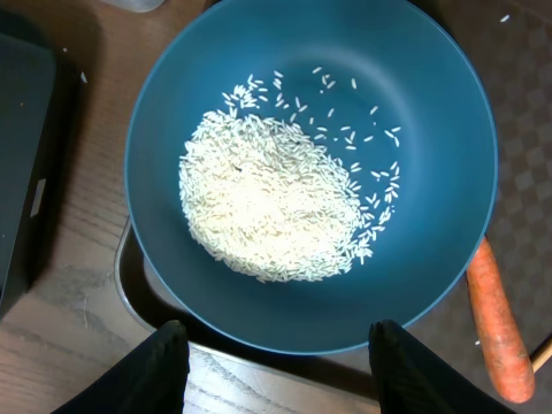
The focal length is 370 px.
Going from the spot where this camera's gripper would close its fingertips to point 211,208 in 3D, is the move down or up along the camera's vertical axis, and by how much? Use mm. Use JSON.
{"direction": "up", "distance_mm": 33}

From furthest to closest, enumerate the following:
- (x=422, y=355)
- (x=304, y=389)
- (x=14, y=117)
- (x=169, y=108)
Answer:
1. (x=304, y=389)
2. (x=14, y=117)
3. (x=169, y=108)
4. (x=422, y=355)

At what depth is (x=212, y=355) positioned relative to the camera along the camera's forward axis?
26.4 cm

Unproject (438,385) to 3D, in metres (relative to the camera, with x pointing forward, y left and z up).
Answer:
(0.061, -0.027, -0.030)

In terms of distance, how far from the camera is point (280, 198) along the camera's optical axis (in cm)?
23.7

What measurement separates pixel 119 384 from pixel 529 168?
285 mm

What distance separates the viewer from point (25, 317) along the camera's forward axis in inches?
9.87

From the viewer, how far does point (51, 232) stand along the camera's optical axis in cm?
24.3

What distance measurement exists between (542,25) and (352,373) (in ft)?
0.887

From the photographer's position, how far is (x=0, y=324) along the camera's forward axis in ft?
0.821

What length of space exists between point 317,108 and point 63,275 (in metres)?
0.199

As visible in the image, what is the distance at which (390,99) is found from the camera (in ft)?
0.766

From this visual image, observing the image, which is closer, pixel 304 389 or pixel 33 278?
pixel 33 278

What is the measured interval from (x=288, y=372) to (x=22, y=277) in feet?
0.596

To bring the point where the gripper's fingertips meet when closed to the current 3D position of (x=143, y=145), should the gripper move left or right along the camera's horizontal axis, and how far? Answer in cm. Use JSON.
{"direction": "left", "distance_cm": 6.9}

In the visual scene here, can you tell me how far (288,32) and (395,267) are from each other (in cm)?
15.9

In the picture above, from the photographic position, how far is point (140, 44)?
0.229 meters

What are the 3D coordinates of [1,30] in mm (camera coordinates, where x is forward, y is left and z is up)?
(220, 162, 104)

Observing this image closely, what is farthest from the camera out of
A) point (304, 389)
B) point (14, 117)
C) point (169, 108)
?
point (304, 389)

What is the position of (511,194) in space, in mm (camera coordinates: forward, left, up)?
(258, -164, 8)

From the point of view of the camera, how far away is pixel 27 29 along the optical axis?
0.221m

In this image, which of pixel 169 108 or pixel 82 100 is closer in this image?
pixel 169 108

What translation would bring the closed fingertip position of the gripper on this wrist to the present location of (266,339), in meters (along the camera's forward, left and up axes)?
(0.118, 0.006, -0.042)

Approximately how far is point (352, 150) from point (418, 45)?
7.0 centimetres

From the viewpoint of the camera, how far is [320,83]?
23.4 centimetres

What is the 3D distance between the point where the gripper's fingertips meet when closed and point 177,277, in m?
0.126

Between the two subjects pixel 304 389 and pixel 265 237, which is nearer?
pixel 265 237
